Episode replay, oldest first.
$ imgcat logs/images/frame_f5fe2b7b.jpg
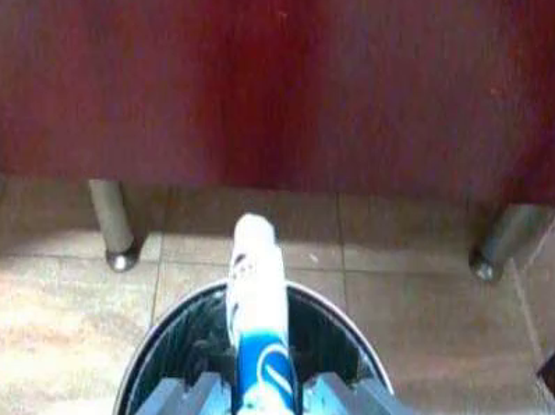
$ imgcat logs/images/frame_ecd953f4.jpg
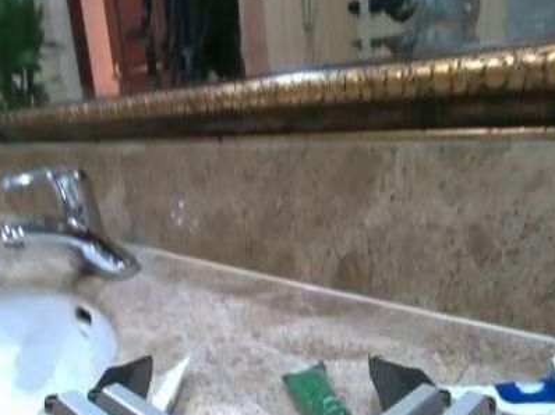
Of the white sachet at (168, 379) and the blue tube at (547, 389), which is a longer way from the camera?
the white sachet

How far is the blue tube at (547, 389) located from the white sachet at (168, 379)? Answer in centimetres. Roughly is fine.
28 centimeters

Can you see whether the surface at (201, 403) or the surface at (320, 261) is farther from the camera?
the surface at (320, 261)

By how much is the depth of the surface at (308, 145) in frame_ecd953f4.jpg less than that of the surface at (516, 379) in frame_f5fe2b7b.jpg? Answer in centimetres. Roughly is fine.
20 centimeters

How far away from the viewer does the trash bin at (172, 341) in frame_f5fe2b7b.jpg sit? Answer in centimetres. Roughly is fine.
39 centimeters

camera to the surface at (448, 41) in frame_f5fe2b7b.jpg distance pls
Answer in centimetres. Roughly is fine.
44 centimeters

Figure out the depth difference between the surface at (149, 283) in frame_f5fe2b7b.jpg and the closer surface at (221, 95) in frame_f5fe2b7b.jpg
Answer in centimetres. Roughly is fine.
25 centimeters

